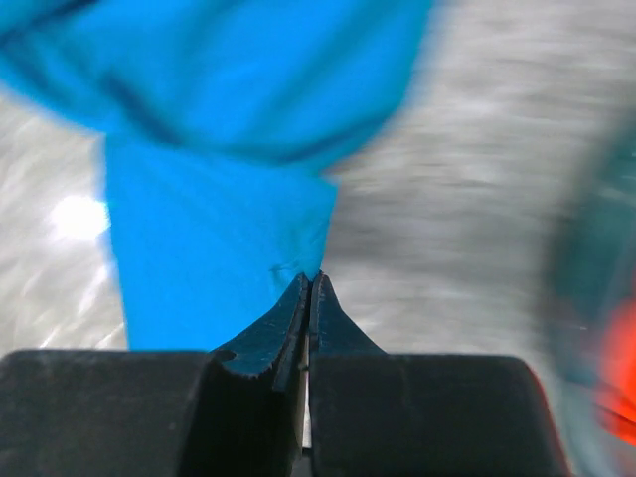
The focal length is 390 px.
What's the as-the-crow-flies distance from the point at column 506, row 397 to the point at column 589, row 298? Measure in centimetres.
Close to 24.1 cm.
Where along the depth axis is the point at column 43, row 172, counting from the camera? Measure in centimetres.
23.1 cm.
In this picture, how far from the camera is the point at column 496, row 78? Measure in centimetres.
Maybe 22.5 cm.
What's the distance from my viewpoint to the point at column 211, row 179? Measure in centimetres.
Around 23.1 cm.
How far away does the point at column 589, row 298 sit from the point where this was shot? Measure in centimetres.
Roughly 22.6 cm.
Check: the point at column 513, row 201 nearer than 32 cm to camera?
yep
